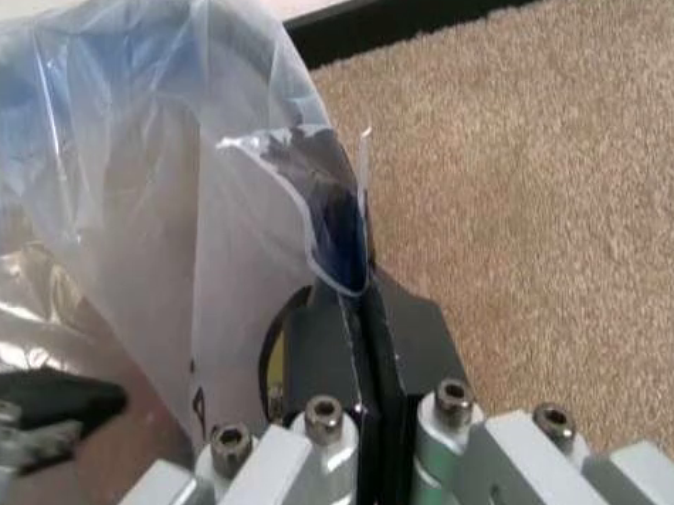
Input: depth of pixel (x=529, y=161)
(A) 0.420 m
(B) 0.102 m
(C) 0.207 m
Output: A
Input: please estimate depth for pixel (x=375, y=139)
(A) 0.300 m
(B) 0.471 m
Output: B
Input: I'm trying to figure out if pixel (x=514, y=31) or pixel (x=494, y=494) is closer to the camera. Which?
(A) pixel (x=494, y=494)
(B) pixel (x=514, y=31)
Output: A
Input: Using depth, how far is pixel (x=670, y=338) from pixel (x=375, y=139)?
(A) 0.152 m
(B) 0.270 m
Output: B
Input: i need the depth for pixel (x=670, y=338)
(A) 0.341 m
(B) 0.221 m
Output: A
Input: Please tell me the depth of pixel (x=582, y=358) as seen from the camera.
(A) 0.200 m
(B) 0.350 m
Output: B
